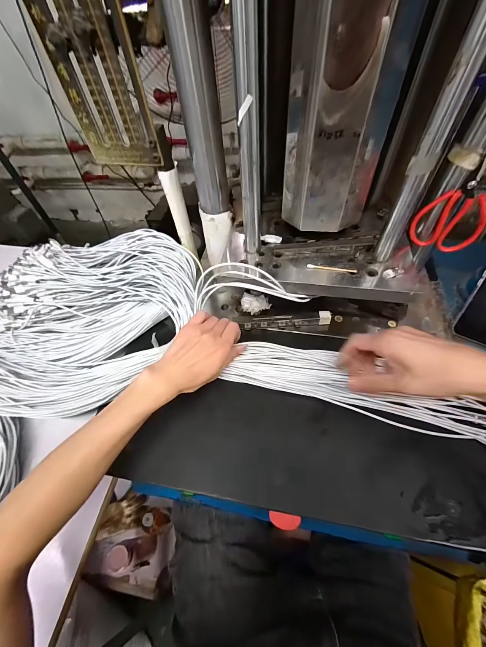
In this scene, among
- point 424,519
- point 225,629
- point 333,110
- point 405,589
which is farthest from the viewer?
point 405,589

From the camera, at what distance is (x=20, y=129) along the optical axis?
5.374 ft

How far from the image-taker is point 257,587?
40.5 cm

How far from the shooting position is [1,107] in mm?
1529

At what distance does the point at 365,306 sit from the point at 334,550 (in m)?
0.45

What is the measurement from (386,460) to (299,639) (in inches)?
10.50

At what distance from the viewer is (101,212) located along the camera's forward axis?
205.0 cm

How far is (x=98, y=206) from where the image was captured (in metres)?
2.03

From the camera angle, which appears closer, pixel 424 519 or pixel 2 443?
pixel 424 519

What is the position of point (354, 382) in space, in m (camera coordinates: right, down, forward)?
(0.129, 0.069, 0.312)

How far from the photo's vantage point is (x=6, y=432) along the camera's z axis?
1.313 ft

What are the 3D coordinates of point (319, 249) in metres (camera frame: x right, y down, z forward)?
(0.118, -0.113, 0.410)

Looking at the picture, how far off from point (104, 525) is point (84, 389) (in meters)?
0.79

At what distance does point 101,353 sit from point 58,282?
0.670ft

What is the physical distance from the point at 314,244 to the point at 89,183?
6.777 ft

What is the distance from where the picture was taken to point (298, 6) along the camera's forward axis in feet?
0.77

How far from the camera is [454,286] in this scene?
0.51 meters

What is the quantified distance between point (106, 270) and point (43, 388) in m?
0.24

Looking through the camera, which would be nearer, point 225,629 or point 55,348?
point 225,629

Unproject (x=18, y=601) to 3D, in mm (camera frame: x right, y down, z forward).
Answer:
(-198, 245, 236)

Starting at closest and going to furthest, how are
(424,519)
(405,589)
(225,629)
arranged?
(424,519) → (225,629) → (405,589)

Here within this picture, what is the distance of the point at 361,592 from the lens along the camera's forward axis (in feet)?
1.35

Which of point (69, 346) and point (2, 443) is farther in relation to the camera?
point (69, 346)
